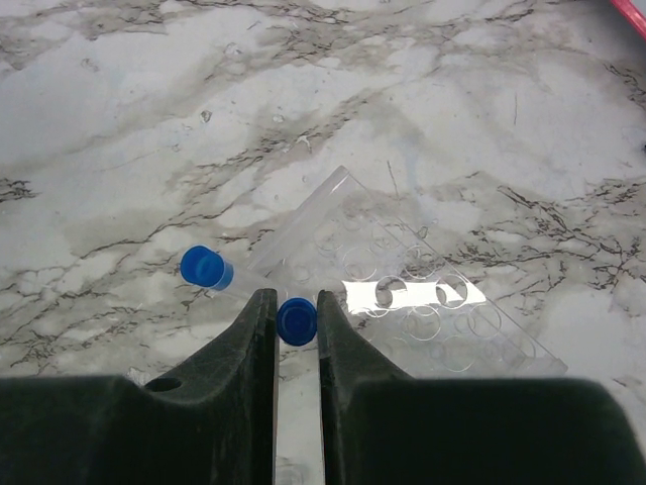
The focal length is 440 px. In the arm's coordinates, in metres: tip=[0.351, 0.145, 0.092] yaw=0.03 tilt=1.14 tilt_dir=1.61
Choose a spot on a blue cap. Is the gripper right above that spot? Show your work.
Blue cap: at (298, 313)
Where the gripper would land: (298, 300)
Error right in the image ≈ 0.001 m
Error up in the image ≈ -0.007 m
Image right, in the arm's axes = (cos(yaw), sin(yaw)) = (cos(0.03), sin(0.03)) = (1.000, 0.030)
Image up, in the arm's axes = (-sin(yaw), cos(yaw)) = (-0.030, 1.000)
Move = error right · image right + error up · image up = 0.001 · (1.000, 0.030) + (-0.007) · (-0.030, 1.000) = (0.001, -0.007) m
New position = tip + move = (0.351, 0.145) + (0.001, -0.007) = (0.352, 0.138) m
Distance to move = √(0.001² + (-0.007)²) = 0.007 m
Lined up (within 0.02 m)? 0.007 < 0.02, so yes
